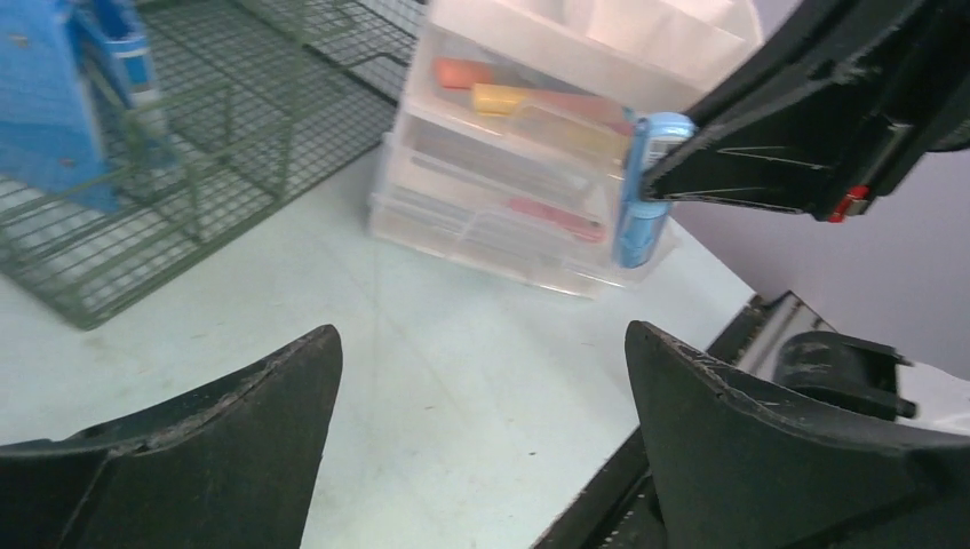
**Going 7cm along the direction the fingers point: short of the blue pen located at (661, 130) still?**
yes

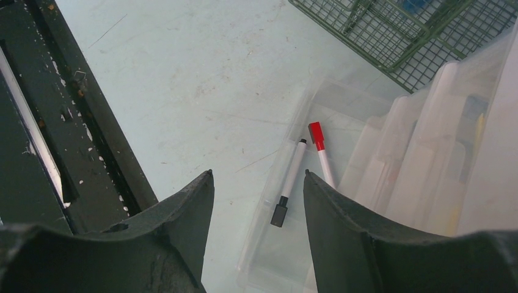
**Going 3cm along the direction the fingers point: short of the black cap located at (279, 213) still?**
yes

